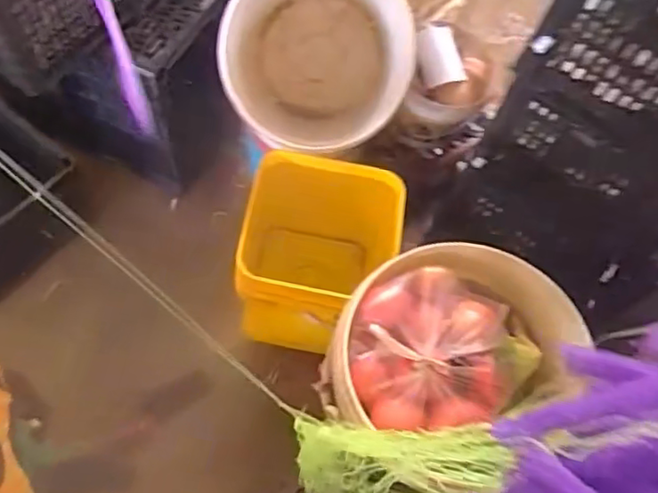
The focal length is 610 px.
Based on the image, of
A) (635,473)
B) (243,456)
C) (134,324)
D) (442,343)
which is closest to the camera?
(635,473)

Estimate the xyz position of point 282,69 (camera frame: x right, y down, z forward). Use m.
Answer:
(-0.098, -0.372, 1.284)

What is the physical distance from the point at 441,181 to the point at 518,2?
0.804m

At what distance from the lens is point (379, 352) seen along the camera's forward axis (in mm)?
727

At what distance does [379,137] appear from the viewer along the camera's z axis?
55.58 inches

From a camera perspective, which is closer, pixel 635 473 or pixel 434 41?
pixel 635 473

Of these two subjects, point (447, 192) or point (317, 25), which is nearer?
point (317, 25)

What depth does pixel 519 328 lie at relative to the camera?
0.856m

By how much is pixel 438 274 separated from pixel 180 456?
69.2 cm

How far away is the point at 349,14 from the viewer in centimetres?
124.3

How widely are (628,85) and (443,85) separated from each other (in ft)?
1.839

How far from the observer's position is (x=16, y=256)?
1354 mm

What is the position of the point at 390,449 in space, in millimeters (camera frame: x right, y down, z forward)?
(61, 203, 611)

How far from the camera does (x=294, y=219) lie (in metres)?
1.272

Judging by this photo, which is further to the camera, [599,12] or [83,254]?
[83,254]

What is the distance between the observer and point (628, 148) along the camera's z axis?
2.758ft

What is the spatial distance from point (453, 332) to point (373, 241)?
0.509 m

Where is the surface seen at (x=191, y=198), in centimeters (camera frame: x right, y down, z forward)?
(-32.2, -11.4, 142.6)

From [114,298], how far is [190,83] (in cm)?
50.4

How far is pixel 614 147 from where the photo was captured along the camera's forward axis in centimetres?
85.0

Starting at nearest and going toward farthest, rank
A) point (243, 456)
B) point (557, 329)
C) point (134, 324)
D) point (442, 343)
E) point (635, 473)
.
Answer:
point (635, 473), point (442, 343), point (557, 329), point (243, 456), point (134, 324)

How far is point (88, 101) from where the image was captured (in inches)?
49.49

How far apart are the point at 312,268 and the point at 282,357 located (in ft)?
0.662
